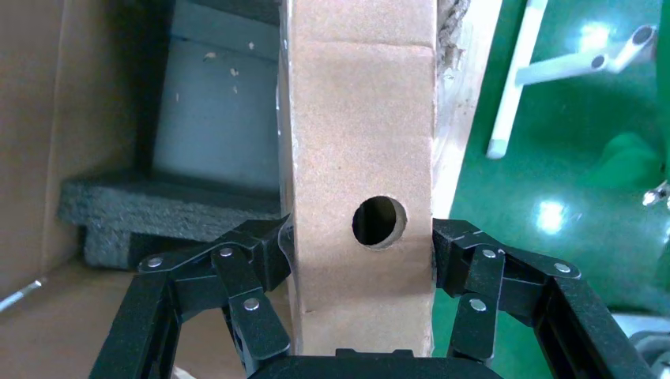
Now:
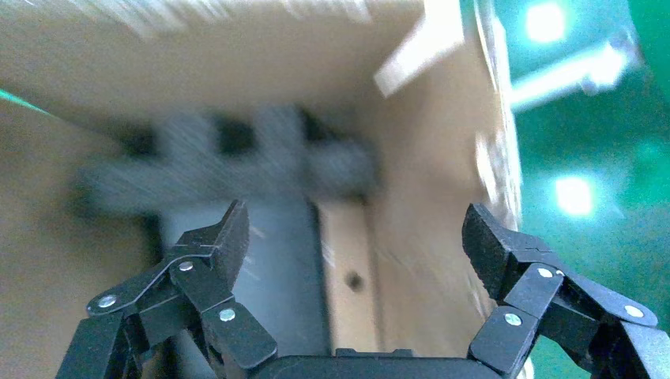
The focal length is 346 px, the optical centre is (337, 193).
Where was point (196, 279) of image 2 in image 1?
on the gripper
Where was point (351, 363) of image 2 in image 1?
on the gripper
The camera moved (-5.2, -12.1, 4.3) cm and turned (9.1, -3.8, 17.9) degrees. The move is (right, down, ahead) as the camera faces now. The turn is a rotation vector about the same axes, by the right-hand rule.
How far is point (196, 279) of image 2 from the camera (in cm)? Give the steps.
Same point in image 1: it moves with the camera, so can't triangulate
Depth by eye ~ 9.6 cm
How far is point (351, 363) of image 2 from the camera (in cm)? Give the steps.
Same point in image 1: it moves with the camera, so can't triangulate
Depth by eye ~ 7.1 cm
